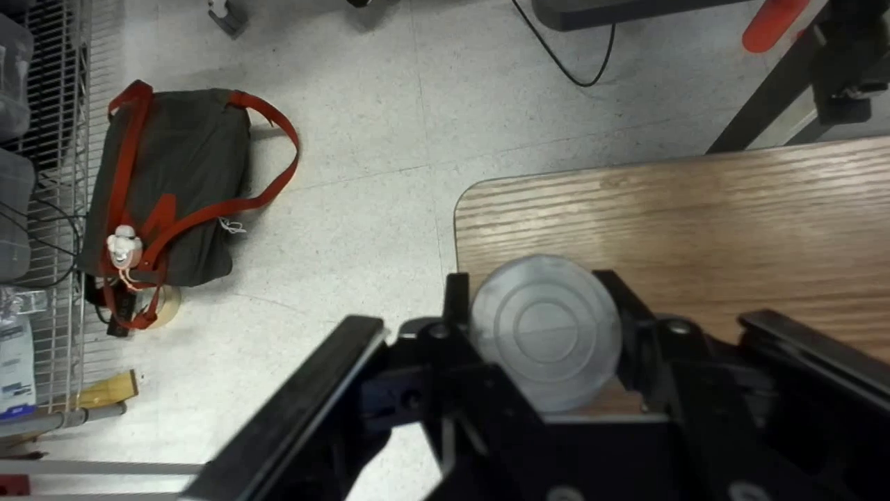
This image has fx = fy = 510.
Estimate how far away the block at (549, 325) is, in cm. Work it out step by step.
Physical size ≈ 4.4 cm
Opposite edges: (494, 271), (606, 382)
Size in pixels = √((606 − 494)² + (382 − 271)²) = 158 px
Distance = focal length × physical size / size in pixels = 510 × 4.4 / 158 = 14.2 cm
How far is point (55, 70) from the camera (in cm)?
113.8
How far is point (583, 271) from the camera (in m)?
0.150
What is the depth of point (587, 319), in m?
0.146
